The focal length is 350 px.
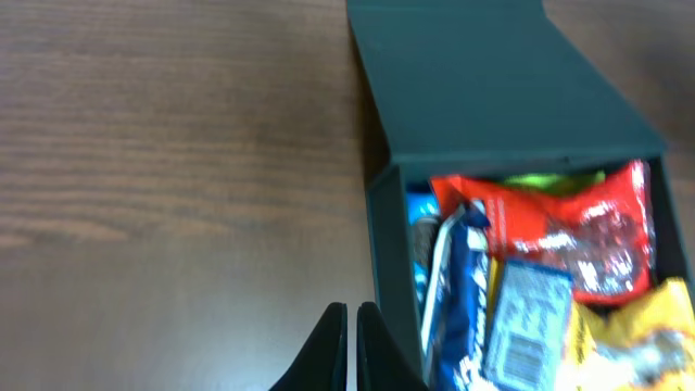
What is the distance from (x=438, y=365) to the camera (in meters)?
0.216

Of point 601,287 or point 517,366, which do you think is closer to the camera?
point 517,366

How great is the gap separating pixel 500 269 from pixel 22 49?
0.378m

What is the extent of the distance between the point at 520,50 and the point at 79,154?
36.3 centimetres

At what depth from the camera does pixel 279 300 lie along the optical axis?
261 mm

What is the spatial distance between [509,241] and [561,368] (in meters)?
0.079

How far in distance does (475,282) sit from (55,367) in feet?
0.909

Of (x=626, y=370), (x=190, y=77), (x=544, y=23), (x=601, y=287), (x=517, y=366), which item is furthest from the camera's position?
(x=544, y=23)

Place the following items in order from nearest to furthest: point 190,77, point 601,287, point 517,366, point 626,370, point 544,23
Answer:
point 517,366
point 626,370
point 601,287
point 190,77
point 544,23

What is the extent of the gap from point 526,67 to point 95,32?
1.133ft

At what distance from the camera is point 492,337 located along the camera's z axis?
21.0 cm

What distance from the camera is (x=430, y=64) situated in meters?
0.273

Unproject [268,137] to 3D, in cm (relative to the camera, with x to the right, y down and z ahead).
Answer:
(-6.5, -4.7, 28.2)

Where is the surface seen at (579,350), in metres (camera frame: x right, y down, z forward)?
(0.135, 0.091, 0.206)

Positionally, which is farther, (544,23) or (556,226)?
(544,23)

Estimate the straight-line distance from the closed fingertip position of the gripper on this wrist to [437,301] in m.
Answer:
0.145

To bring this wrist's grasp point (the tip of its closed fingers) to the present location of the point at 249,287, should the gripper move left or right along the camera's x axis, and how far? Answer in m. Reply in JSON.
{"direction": "left", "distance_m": 0.073}

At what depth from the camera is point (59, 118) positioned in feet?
0.845

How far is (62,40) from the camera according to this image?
0.880 feet

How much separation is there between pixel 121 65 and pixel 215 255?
0.167m

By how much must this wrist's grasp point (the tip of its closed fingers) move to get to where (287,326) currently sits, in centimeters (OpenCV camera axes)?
(-4.5, 6.1, 16.3)

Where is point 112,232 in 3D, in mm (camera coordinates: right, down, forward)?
(-170, 26, 250)

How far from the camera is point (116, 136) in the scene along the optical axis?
26.2cm

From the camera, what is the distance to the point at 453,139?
223mm

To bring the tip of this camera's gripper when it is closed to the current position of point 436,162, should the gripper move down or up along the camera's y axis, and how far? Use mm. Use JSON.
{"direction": "up", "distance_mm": 55}

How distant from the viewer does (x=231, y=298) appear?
25.6cm

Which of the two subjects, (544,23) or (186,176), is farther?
(544,23)
